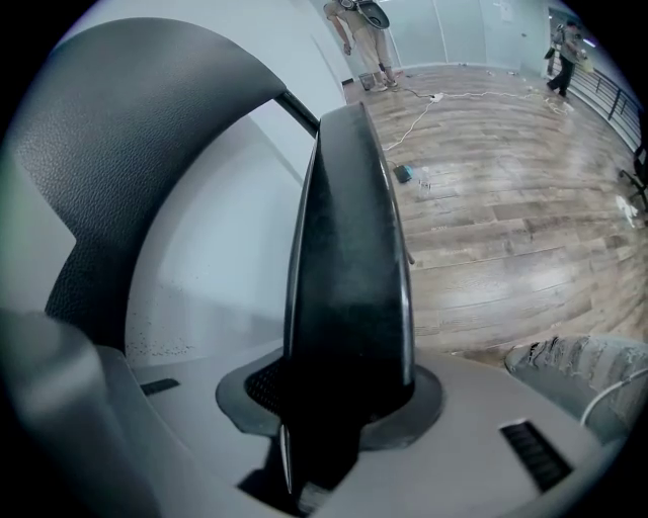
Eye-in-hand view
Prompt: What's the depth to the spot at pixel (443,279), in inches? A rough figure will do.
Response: approximately 23 inches

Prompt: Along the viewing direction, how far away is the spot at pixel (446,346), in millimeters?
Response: approximately 506 millimeters

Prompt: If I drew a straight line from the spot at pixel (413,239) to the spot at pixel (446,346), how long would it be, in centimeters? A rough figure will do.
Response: approximately 52 centimeters

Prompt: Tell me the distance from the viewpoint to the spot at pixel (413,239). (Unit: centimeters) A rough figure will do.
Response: approximately 70 centimeters

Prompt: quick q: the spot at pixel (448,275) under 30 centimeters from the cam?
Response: nope

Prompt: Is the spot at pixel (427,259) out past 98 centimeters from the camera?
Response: nope

